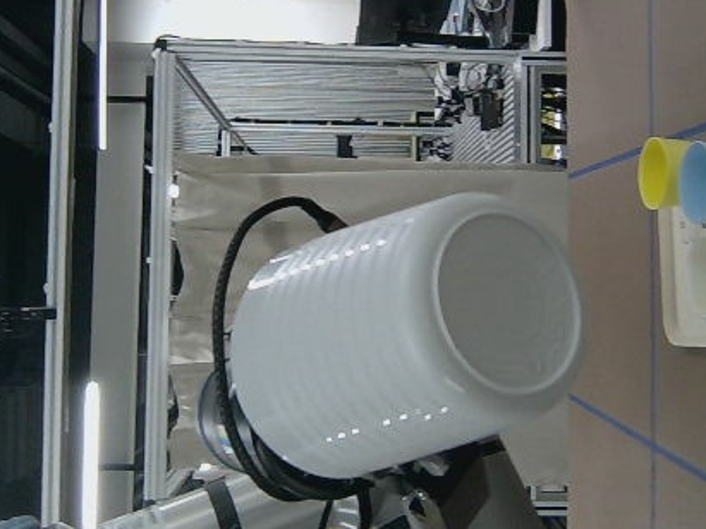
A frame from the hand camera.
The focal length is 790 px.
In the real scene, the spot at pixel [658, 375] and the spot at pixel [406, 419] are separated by 79 cm, point to point.
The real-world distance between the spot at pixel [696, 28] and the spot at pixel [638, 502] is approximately 63 cm.
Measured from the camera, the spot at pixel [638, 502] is 109 cm away.
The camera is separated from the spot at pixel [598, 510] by 126 cm.
